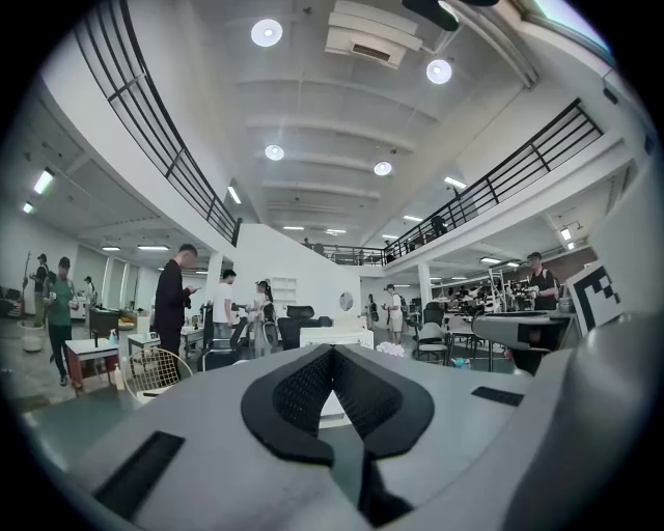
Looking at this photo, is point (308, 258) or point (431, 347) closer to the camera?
point (431, 347)

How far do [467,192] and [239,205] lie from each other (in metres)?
8.886

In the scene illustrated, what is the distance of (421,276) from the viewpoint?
14.934ft

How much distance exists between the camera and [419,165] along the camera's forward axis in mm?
4464

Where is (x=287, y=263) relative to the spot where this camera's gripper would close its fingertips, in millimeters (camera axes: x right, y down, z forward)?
(-1361, -151, 4556)

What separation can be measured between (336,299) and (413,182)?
498.3 centimetres

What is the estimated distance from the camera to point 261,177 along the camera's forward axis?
592.7cm

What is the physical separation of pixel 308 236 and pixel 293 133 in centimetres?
620.3

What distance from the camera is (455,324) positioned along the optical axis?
9.203ft

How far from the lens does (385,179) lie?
20.428 ft

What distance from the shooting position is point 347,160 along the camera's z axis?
5.311 metres

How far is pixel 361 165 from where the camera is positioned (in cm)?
544.8

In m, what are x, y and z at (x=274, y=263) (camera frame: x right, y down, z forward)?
(-1.755, -0.097, 4.584)

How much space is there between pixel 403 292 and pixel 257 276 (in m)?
7.610

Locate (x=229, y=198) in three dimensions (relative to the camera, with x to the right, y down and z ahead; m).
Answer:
(-4.728, -3.169, 6.151)

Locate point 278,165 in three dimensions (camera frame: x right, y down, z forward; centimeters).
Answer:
(-213.3, -404.3, 540.8)

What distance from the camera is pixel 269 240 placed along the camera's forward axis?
476.3 cm

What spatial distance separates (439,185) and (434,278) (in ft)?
13.765

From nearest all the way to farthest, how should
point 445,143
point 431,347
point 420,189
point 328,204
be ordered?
point 431,347, point 445,143, point 420,189, point 328,204

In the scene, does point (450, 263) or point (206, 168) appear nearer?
point (206, 168)

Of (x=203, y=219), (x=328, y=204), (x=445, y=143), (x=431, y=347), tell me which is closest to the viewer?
(x=431, y=347)

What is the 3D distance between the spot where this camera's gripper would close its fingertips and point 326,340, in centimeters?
79.6

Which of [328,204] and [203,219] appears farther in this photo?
[328,204]

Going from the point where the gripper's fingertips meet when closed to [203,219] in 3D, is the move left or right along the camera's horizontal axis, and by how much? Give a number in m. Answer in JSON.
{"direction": "left", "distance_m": 2.828}

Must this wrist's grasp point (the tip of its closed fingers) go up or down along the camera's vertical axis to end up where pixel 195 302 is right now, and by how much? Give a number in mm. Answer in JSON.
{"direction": "down", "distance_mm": 1578}

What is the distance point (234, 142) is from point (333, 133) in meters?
3.092

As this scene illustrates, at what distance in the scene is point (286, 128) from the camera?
12.882 feet
